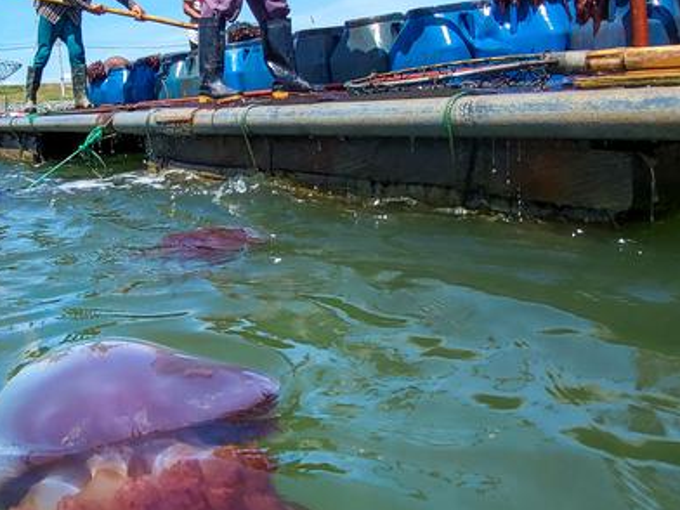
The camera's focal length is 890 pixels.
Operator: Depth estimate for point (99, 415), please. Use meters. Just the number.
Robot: 1.86
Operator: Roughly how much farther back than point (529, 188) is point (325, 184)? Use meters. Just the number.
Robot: 0.83
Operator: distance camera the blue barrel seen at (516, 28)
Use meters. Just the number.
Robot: 4.83
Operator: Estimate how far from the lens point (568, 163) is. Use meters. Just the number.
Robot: 3.08
